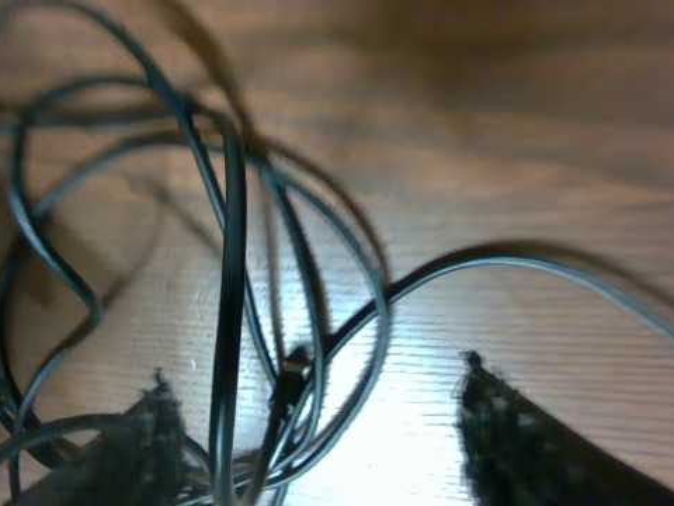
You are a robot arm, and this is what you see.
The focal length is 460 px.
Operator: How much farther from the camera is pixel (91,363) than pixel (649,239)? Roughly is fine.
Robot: 43 mm
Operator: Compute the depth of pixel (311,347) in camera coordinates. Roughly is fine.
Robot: 192 mm
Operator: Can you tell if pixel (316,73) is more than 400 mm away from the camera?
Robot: no
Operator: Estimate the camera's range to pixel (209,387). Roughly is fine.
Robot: 203 mm
